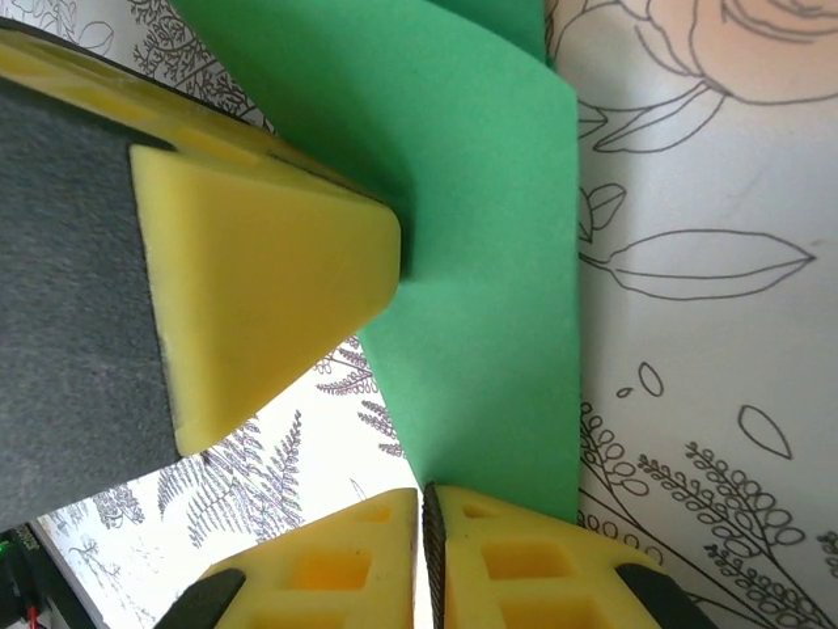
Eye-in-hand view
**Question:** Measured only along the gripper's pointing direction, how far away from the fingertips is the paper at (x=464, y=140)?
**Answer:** Roughly 0.6 cm ahead of the tips.

